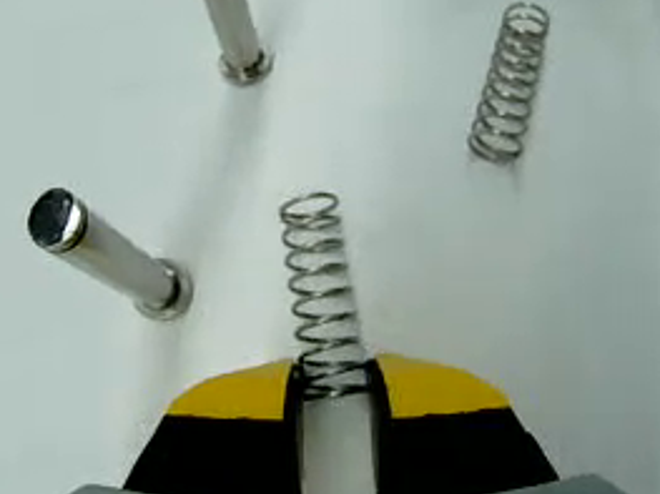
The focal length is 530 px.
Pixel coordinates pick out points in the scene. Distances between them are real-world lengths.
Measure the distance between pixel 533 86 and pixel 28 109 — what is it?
172mm

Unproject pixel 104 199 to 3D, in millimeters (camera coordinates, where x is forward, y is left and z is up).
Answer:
(153, 69, 12)

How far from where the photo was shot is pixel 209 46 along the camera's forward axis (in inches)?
6.57

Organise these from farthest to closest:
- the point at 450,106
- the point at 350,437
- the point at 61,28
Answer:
1. the point at 61,28
2. the point at 450,106
3. the point at 350,437

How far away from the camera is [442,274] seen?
14.1 cm

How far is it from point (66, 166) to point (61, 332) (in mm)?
54

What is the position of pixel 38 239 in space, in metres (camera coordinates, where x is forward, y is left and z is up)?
(0.087, 0.052, -0.001)

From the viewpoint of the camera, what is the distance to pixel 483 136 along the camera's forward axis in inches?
5.84

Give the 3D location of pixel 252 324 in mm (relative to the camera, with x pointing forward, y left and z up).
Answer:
(140, 20, -21)

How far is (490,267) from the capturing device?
14.0 cm

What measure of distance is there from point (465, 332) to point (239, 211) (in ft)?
0.23

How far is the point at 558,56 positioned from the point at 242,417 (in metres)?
0.14

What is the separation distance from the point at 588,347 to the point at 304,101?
0.11 m

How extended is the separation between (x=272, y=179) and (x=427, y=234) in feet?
0.15

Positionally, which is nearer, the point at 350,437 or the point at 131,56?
the point at 350,437

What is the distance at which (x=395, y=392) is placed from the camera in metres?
0.10

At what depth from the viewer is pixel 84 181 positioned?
155mm

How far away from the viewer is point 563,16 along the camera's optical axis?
0.16 meters

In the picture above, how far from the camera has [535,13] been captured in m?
0.16

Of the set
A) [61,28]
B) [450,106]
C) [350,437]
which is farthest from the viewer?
[61,28]

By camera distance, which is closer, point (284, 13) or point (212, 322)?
point (212, 322)

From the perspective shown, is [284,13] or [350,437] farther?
[284,13]

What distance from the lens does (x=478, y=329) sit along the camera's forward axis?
13.6cm
